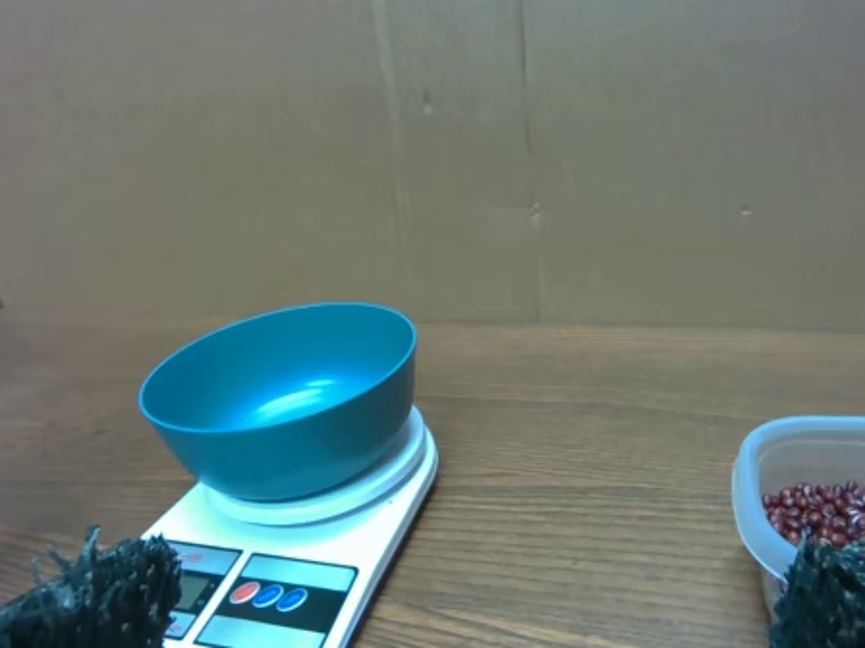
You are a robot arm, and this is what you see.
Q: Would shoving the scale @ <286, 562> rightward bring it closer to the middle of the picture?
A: yes
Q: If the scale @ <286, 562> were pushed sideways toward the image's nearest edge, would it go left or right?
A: left
